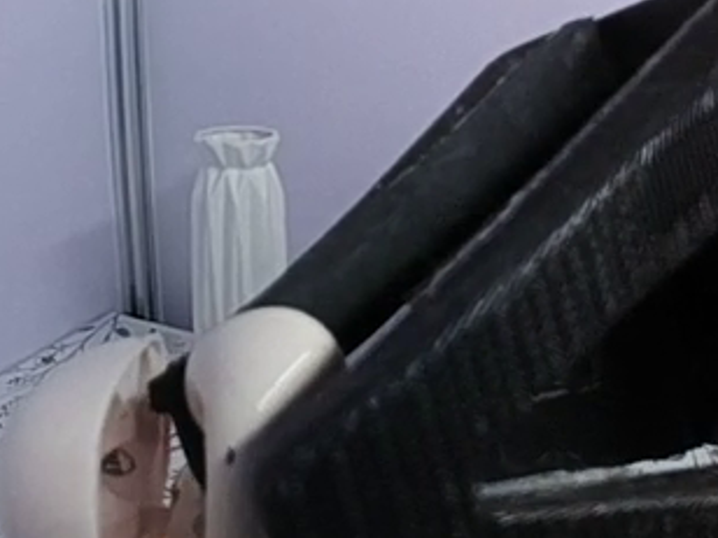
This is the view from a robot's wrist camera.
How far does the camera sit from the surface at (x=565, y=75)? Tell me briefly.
The surface at (x=565, y=75) sits about 10.0 centimeters away.
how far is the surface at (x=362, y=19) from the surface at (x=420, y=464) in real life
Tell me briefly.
Roughly 69.2 centimeters in a straight line.
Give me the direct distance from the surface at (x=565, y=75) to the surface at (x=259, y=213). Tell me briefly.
It's about 54.0 centimeters.
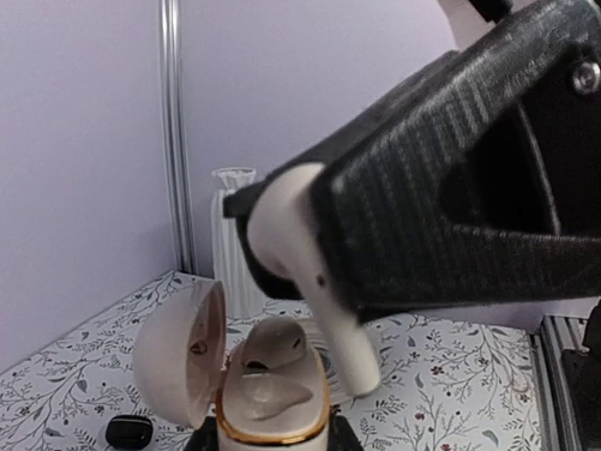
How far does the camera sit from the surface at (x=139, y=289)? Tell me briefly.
The surface at (x=139, y=289) sits about 75.3 centimeters away.
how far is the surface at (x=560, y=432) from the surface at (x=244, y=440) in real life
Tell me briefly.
Roughly 49.0 centimeters in a straight line.
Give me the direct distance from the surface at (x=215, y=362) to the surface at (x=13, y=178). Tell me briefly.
It's about 55.8 centimeters.
